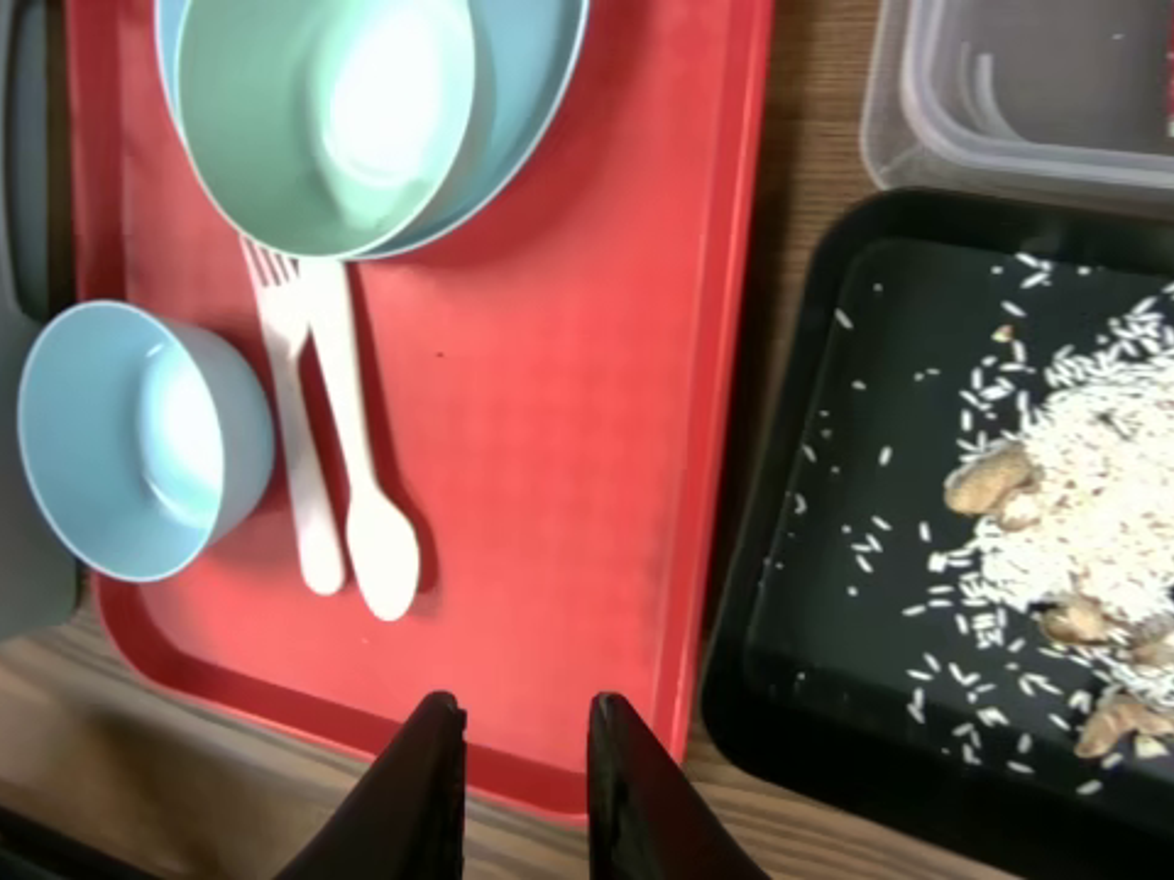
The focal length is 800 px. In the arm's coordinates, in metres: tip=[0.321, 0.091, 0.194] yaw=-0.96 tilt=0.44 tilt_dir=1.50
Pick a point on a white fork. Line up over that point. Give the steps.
White fork: at (321, 526)
Spot straight below the gripper: (717, 463)
Gap right in the image ≈ -0.168 m
Gap up in the image ≈ -0.043 m
Image right, in the arm's axes = (cos(yaw), sin(yaw)) = (cos(-0.96), sin(-0.96)) = (0.574, -0.819)
Image up, in the arm's axes = (-sin(yaw), cos(yaw)) = (0.819, 0.574)
Move = gap right × image right + gap up × image up = -0.168 × (0.574, -0.819) + (-0.043) × (0.819, 0.574) = (-0.132, 0.113) m
New position = tip + move = (0.321, 0.091) + (-0.132, 0.113) = (0.189, 0.204) m
Length of the move = √((-0.132)² + 0.113²) = 0.174 m
Already lined up (within 0.02 m)? 0.174 ≥ 0.02, so no
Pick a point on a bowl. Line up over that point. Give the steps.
Bowl: at (147, 436)
Spot straight below the gripper: (717, 463)
Gap right in the image ≈ -0.272 m
Gap up in the image ≈ -0.011 m (measured in the arm's xy plane; from this camera angle, the point appears above the landing spot)
Image right, in the arm's axes = (cos(yaw), sin(yaw)) = (cos(-0.96), sin(-0.96)) = (0.574, -0.819)
Image up, in the arm's axes = (-sin(yaw), cos(yaw)) = (0.819, 0.574)
Move = gap right × image right + gap up × image up = -0.272 × (0.574, -0.819) + (-0.011) × (0.819, 0.574) = (-0.165, 0.216) m
New position = tip + move = (0.321, 0.091) + (-0.165, 0.216) = (0.156, 0.307) m
Length of the move = √((-0.165)² + 0.216²) = 0.272 m
Already lined up (within 0.02 m)? 0.272 ≥ 0.02, so no
